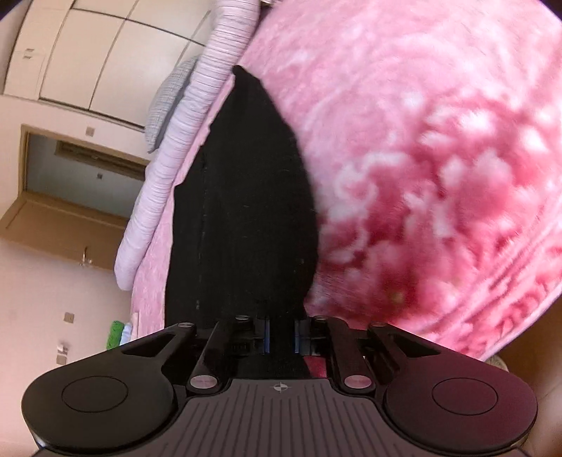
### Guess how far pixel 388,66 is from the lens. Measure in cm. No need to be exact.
16 cm

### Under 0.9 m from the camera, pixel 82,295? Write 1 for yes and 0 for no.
0

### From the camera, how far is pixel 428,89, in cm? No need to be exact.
13 cm

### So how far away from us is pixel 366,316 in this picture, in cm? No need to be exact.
14 cm

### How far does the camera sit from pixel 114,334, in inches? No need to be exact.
34 in

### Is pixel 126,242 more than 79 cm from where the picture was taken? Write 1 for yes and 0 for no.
1

